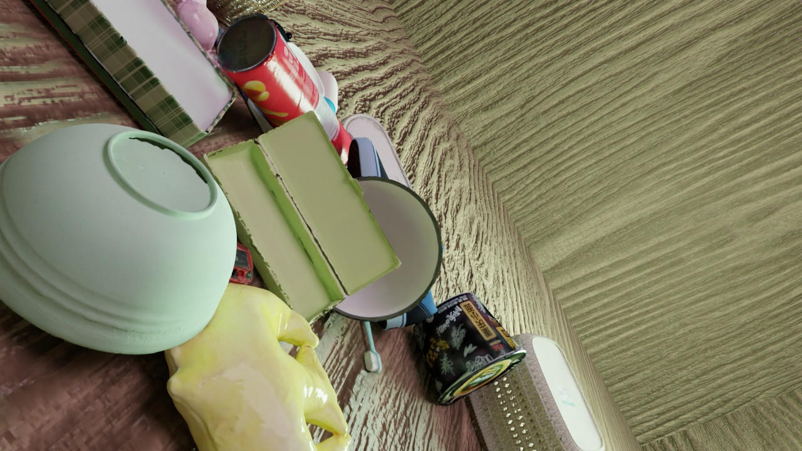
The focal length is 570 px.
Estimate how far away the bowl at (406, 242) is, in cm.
63.5
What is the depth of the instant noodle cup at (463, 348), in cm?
79.7
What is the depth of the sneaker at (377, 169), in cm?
72.7
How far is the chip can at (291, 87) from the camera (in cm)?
66.2
